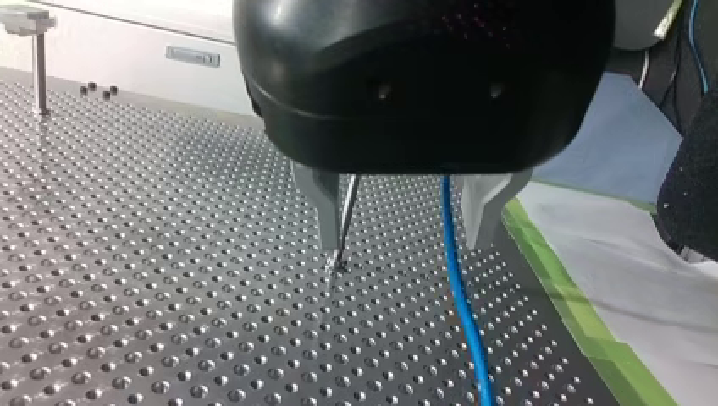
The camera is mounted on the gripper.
sensor-to-point at column 11, row 305 distance: 0.305 m
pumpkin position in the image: Can't see any pumpkin
the thin metal post at column 347, row 210 z-depth: 0.413 m
